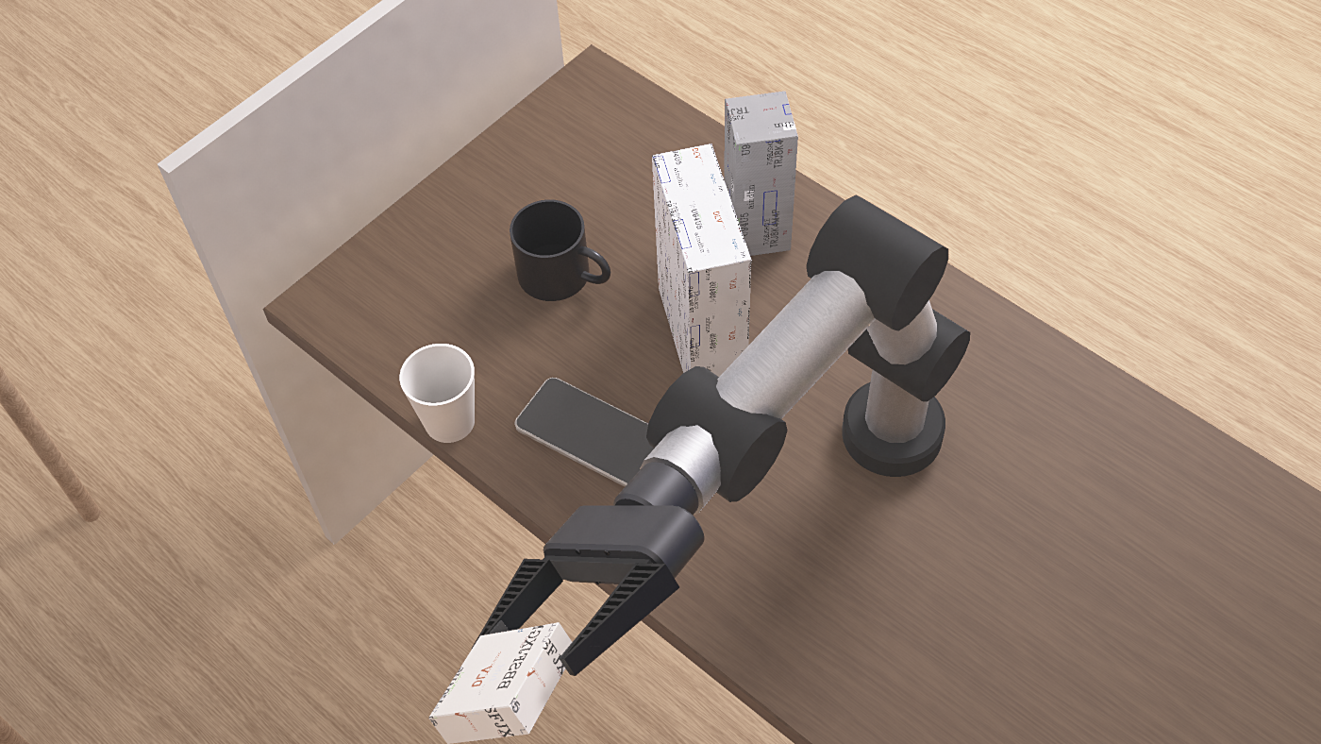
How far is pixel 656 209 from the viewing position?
1.603 m

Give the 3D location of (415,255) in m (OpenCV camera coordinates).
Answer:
(-0.287, -0.136, 1.772)

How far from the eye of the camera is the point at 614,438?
1613mm

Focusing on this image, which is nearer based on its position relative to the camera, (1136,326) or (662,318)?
(662,318)

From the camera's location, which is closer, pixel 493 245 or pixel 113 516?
pixel 493 245

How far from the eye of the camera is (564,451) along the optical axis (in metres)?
1.606

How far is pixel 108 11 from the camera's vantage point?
2977mm

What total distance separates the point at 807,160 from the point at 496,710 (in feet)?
5.902

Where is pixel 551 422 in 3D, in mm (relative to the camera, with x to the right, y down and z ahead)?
(-117, 54, 1626)

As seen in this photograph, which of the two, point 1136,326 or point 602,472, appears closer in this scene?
point 602,472

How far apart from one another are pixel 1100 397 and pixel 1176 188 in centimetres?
114.9

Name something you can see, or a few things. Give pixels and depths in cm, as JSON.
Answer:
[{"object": "box", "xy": [700, 260], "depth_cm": 146.8}, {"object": "mug", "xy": [553, 237], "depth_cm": 176.0}]

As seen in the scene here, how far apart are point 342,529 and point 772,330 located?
121.4 centimetres

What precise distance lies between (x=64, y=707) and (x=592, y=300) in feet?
3.447

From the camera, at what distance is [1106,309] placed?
2501mm

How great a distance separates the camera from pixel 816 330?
1241 millimetres

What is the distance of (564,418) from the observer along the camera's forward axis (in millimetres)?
1629

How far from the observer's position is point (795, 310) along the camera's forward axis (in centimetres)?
125.2
